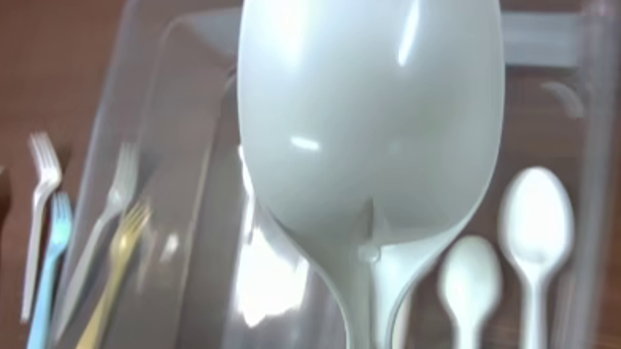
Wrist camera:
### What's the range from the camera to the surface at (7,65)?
Around 59.5 cm.

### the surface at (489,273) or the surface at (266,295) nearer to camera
The surface at (489,273) is closest.

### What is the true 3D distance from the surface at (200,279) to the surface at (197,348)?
Roughly 5.1 cm.

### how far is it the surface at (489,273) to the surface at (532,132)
They're about 9.5 cm apart.

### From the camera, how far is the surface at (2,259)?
The camera is 51.5 cm from the surface at (2,259).

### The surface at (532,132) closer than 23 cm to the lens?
Nope

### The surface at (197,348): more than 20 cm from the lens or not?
Yep

